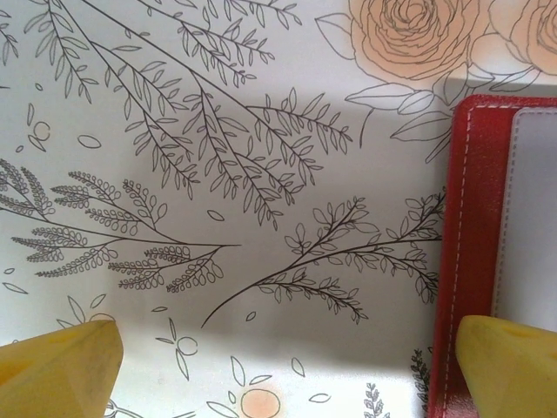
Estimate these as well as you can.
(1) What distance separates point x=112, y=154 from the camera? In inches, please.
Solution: Looks like 4.2 in.
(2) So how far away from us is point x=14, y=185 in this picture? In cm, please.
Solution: 11.1 cm.
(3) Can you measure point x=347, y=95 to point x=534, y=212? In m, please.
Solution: That's roughly 0.061 m.
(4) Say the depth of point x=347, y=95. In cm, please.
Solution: 10.0 cm or so.
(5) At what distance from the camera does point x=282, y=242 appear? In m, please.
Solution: Estimated at 0.105 m.
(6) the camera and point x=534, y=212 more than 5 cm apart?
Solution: Yes.
